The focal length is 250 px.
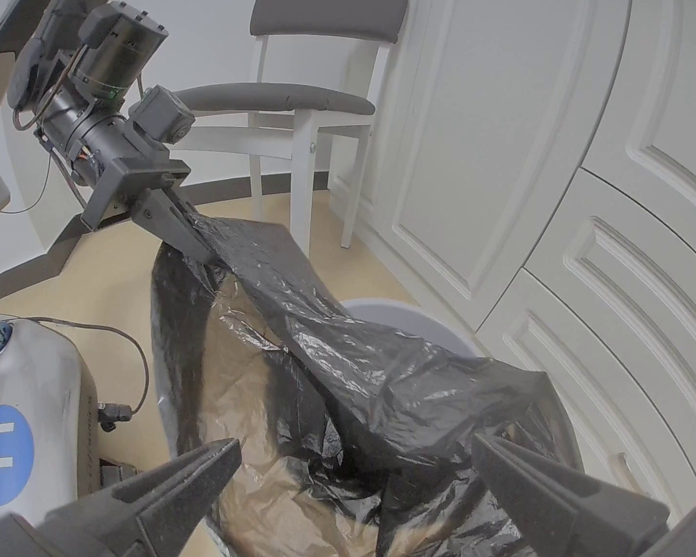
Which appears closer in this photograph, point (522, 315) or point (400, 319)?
point (400, 319)

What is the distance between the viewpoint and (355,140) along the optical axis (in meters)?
0.774

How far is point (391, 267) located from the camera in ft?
2.440

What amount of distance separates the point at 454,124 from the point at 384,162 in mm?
245

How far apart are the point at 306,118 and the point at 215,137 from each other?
148 millimetres

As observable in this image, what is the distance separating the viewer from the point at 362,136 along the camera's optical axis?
60.4 centimetres

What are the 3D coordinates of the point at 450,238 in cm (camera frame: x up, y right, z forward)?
(8.9, 21.6, 51.3)

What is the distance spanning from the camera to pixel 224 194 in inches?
39.15

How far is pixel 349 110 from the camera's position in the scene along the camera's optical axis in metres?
0.387

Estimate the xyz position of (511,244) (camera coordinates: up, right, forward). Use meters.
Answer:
(0.065, 0.278, 0.388)

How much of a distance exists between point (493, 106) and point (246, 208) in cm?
89.3

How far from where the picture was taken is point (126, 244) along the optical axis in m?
0.704

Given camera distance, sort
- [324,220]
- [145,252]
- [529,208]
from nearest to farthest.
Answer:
[529,208] → [145,252] → [324,220]

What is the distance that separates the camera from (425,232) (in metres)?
0.579

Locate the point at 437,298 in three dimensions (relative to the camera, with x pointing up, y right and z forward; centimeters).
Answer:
(-4.6, 21.7, 58.6)

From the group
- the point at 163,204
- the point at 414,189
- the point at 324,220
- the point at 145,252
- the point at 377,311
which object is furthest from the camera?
the point at 324,220

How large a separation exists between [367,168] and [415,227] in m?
0.268

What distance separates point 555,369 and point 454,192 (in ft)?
1.236

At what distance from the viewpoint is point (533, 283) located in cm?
35.8

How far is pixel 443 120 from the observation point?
463 mm

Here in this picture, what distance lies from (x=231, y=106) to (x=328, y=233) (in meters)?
0.624

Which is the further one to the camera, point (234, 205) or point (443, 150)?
point (234, 205)
